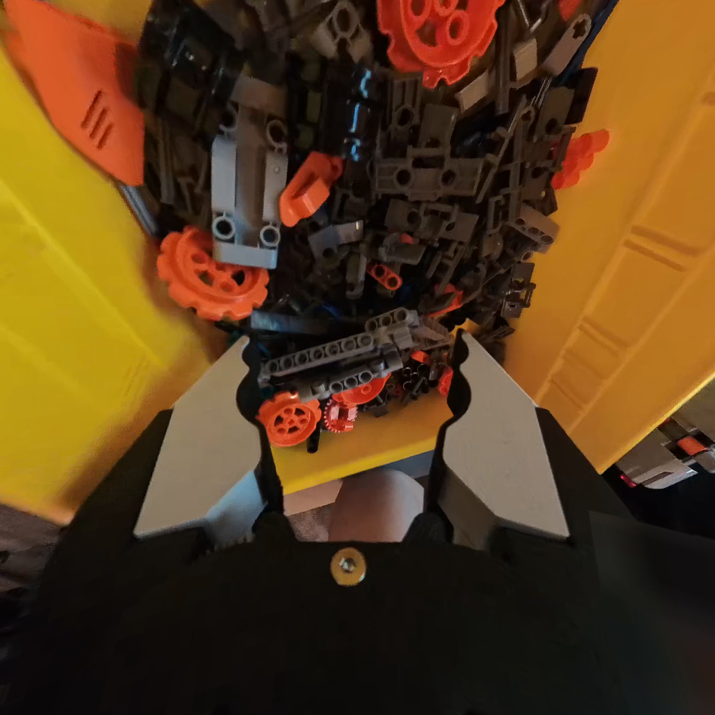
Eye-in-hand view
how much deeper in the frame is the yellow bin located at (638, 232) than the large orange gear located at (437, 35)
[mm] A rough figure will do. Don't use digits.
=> twenty-one millimetres
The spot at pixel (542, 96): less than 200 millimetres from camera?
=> yes
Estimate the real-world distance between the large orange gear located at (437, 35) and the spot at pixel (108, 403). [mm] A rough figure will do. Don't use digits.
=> one hundred fifty-five millimetres
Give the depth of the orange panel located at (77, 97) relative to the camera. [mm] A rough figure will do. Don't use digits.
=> eighty-two millimetres
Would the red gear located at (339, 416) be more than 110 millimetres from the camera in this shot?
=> yes
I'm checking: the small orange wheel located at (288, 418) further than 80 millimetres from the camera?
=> yes
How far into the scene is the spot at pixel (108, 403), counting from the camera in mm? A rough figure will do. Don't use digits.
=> eighty-eight millimetres
